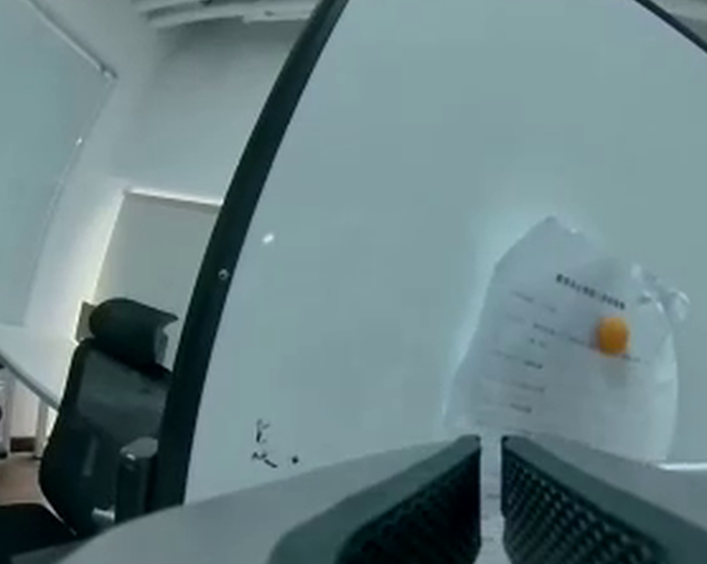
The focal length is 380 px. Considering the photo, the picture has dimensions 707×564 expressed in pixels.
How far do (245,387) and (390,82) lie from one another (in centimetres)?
23.0

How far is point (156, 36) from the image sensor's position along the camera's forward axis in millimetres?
2505

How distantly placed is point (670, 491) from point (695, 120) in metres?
0.455

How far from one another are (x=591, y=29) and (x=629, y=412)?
1.251ft

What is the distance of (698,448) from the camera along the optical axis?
251mm

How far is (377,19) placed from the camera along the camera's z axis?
271mm

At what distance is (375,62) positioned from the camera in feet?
0.877

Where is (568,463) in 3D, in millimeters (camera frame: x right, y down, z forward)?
(52, 49, 84)

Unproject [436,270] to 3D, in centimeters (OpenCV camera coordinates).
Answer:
(5.4, -0.7, 25.4)

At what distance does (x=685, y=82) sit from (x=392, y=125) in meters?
0.372

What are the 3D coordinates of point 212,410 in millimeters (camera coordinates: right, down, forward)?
(-87, 76, 237)

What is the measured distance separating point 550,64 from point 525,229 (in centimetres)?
16.8

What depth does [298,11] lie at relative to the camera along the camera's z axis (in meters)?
1.852

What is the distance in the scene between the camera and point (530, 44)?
28.1cm

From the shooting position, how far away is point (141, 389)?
114.2 cm

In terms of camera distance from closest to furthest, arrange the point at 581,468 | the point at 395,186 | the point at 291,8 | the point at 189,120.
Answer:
the point at 581,468 < the point at 395,186 < the point at 291,8 < the point at 189,120

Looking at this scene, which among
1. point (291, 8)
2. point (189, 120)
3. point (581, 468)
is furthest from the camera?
point (189, 120)

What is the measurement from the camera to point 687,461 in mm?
248

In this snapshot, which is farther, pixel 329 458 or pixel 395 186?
pixel 395 186

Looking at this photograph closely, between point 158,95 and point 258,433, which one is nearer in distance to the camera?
point 258,433

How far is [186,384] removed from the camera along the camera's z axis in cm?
23.6

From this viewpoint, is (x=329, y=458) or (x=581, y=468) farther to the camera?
(x=329, y=458)

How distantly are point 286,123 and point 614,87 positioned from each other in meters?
0.307
